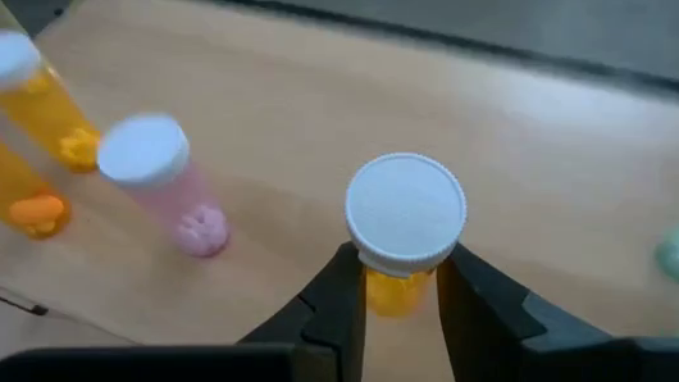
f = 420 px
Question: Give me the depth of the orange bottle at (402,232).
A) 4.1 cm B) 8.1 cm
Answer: B

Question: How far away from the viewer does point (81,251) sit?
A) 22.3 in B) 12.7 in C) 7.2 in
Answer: C

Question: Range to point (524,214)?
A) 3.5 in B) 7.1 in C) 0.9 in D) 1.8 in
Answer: B

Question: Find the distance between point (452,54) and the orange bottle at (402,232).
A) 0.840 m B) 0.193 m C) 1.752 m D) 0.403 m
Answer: B

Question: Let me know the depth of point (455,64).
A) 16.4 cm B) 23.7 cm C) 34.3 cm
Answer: B

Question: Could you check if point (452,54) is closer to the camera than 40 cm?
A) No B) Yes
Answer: B

